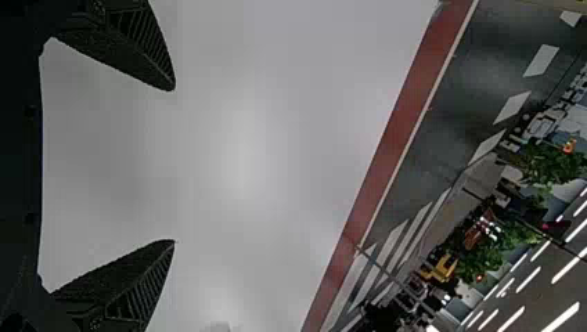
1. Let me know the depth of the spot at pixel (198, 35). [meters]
approx. 0.213 meters
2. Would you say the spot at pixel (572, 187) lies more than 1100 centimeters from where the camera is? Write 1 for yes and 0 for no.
0
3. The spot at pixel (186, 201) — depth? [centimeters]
approx. 28.9 centimeters
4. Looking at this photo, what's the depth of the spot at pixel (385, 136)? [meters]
approx. 2.560 meters
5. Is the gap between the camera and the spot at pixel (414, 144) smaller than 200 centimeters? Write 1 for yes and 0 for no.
0
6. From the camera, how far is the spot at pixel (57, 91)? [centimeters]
approx. 17.5 centimeters
